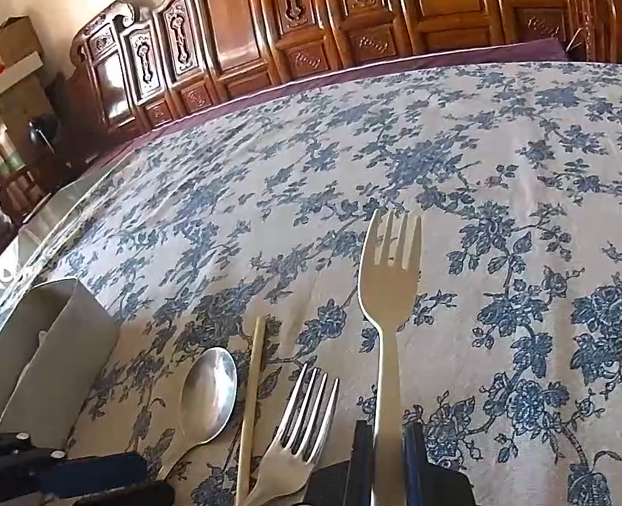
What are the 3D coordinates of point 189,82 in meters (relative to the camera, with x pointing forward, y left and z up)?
(1.479, 0.488, 0.670)

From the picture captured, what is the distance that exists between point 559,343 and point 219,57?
4.943ft

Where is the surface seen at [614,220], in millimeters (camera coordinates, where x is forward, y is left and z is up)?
(202, -179, 28)

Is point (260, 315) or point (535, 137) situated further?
point (535, 137)

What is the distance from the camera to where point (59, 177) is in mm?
1709

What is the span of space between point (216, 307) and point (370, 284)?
5.23 inches

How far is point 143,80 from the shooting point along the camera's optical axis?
1.57 metres

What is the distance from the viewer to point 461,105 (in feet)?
1.31

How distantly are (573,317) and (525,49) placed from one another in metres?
0.98

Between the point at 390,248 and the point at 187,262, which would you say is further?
the point at 187,262

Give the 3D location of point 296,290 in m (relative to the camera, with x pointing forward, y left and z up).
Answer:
(0.255, 0.009, -0.023)

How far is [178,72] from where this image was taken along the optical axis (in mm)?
1480

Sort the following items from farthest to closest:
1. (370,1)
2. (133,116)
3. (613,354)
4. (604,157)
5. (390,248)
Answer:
1. (133,116)
2. (370,1)
3. (604,157)
4. (390,248)
5. (613,354)

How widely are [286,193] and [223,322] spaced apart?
144 mm

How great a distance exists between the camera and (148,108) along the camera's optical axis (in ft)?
5.32

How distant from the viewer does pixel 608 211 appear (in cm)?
20.9

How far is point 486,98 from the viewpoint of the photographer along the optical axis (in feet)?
1.30

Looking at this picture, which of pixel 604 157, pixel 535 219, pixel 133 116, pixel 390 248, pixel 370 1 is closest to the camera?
pixel 390 248

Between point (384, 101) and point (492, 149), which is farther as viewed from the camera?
point (384, 101)

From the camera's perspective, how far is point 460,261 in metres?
0.22

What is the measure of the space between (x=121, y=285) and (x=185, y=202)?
0.12m

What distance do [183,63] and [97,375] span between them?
148.0 centimetres

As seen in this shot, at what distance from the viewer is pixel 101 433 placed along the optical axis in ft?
0.75
